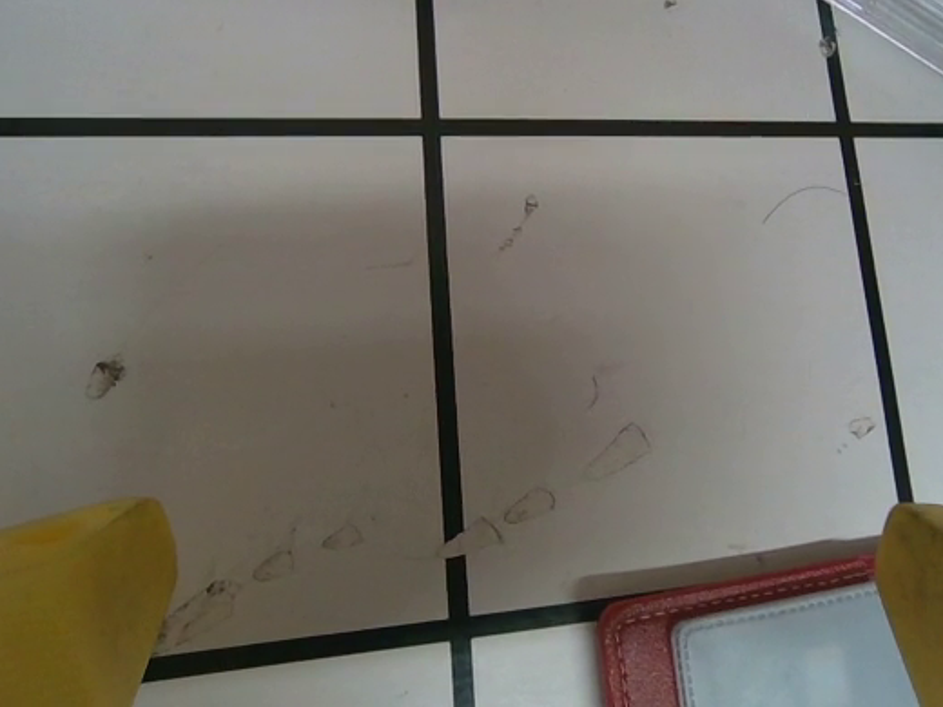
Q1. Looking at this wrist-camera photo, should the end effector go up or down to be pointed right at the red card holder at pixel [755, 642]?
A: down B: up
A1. A

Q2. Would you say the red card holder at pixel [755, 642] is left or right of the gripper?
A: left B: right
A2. B

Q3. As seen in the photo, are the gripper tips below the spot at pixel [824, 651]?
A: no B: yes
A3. A

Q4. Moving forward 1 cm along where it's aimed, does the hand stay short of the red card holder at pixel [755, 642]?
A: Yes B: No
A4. A

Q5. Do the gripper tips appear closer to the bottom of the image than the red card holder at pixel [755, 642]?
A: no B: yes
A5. A

